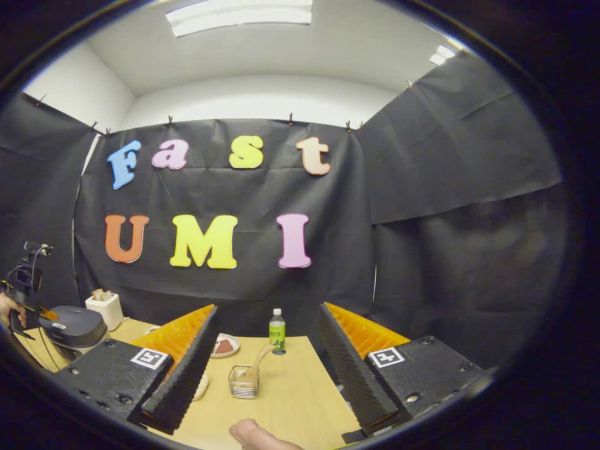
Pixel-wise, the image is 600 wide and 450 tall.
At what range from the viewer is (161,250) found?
841 millimetres

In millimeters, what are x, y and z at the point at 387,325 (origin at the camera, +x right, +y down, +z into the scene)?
(474, 566, 842)

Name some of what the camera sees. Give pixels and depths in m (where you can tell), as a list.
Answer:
- long bright light panel (239, 11)
- plain white wall (253, 100): 1.329 m

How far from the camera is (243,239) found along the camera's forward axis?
38.18 inches

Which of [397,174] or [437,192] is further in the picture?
[397,174]

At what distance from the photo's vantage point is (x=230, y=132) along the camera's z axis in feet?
3.416

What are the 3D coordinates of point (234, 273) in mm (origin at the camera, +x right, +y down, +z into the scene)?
(-312, 269, 918)

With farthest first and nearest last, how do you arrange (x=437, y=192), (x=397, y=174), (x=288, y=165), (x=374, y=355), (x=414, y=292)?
(x=288, y=165), (x=397, y=174), (x=414, y=292), (x=437, y=192), (x=374, y=355)

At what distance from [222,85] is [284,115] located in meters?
0.929

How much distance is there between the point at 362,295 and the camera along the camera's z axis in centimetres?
99.2

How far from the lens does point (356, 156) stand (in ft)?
3.830

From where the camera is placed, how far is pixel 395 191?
911mm

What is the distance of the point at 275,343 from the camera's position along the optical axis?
0.635 meters

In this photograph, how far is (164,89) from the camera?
51.40 inches

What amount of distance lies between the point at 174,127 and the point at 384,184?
1.309 meters

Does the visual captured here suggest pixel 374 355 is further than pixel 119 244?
No

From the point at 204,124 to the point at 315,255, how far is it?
1.109 metres

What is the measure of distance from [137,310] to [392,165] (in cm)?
160.9
